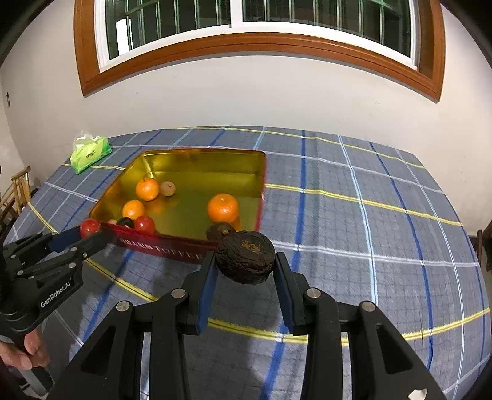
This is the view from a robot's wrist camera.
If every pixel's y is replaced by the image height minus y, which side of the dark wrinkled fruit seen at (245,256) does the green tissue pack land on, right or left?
Left.
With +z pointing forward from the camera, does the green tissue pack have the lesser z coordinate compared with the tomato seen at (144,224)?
No.
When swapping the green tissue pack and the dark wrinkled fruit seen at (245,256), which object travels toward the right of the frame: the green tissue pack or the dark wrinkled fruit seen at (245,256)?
The green tissue pack.
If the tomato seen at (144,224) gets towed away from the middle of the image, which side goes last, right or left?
Right.
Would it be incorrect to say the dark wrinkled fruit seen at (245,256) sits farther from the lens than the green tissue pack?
Yes.
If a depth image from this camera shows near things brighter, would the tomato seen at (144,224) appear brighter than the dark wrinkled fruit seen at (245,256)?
No.
